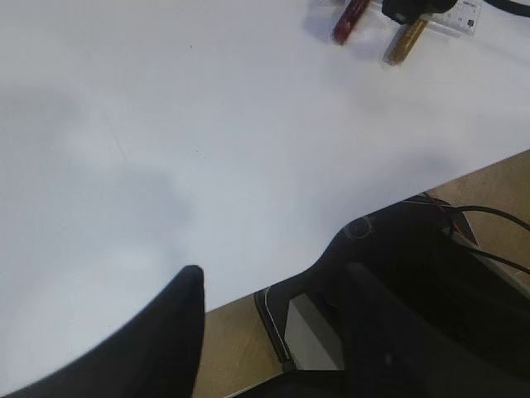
what's the in-plane offset to the red pen @ (349, 17) from the tool tip's line
Reply in plain English. Pointing the fingers straight at the red pen @ (349, 17) calls for a shift of 6.8 centimeters right and 8.1 centimeters up.
Tell me how much farther the gripper must advance to line up with the red pen @ (349, 17). Reply in plain English. The remaining forward travel before the fingers are even with the red pen @ (349, 17) is 27.9 centimeters.
